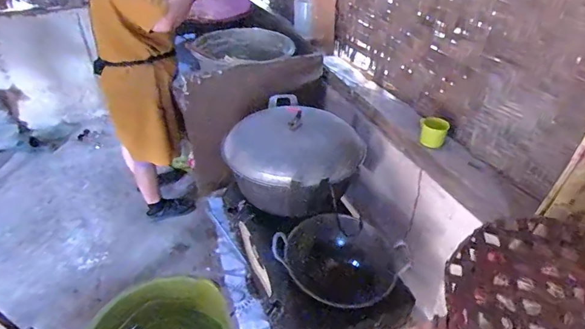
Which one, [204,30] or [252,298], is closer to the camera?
[252,298]

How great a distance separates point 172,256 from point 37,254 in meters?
0.783

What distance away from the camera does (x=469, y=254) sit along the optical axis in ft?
2.170

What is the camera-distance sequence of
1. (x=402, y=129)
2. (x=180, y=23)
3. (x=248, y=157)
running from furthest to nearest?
1. (x=180, y=23)
2. (x=402, y=129)
3. (x=248, y=157)

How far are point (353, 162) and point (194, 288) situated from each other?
783mm

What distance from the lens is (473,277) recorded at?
63.3cm

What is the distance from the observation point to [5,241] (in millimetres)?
2318

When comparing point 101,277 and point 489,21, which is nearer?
point 489,21

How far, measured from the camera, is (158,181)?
89.42 inches

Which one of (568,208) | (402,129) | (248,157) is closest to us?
(568,208)

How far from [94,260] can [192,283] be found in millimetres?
848

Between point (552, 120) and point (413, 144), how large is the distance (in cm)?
44.8

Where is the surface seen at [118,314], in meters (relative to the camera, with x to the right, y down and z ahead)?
(-0.630, 0.544, 1.509)

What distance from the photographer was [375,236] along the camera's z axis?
4.053ft

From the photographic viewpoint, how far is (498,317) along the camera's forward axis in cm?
58.8

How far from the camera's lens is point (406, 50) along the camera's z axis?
1.490 metres

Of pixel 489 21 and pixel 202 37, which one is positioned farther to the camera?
pixel 202 37

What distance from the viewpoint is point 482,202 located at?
120.5cm

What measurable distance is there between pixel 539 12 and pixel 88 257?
2165 millimetres

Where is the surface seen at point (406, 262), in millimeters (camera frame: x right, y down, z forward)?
(326, 280, 1191)

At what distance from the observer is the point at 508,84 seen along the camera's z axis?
1.092m

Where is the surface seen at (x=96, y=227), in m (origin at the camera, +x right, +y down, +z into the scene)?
(-1.056, 0.340, 2.240)

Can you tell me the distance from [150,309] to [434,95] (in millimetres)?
1266
